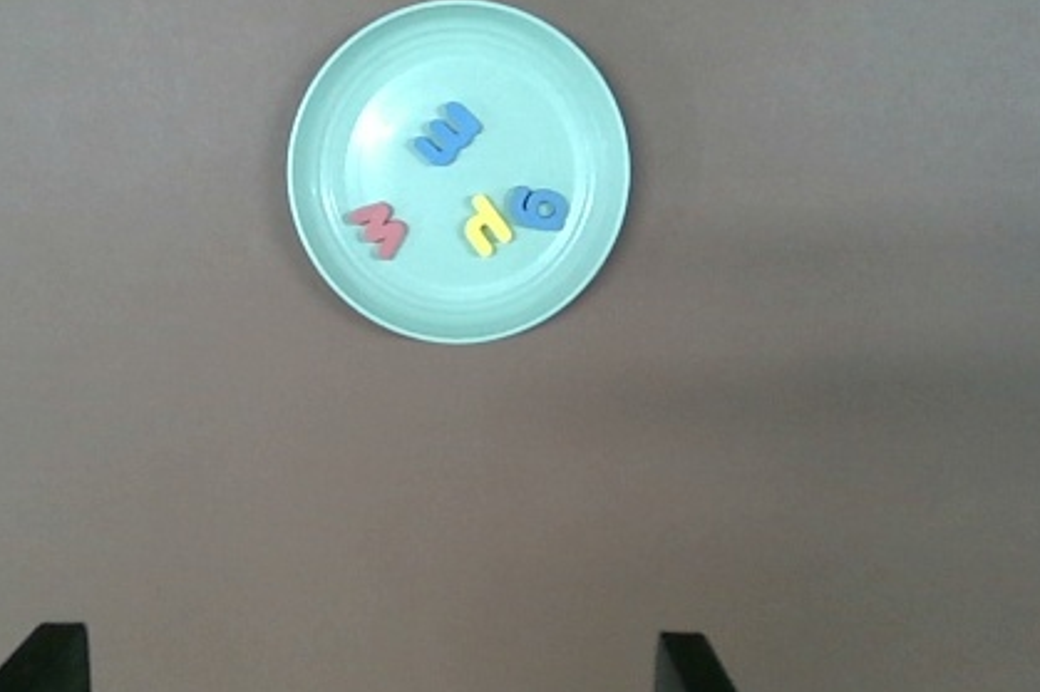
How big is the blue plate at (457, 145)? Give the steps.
Actual size ≈ 19.8 cm
Opposite edges: (459, 1), (459, 341)
Size in pixels = 341 - 1 = 340 px
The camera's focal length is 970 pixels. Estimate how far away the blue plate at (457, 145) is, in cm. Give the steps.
Distance from the camera = focal length · actual size / size in pixels = 970 · 19.8 / 340 = 56.5 cm
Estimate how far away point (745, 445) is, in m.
0.61
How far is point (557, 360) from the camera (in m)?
0.61
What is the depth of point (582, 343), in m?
0.60
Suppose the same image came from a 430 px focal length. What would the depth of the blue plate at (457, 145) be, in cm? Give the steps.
Distance from the camera = focal length · actual size / size in pixels = 430 · 19.8 / 340 = 25.0 cm
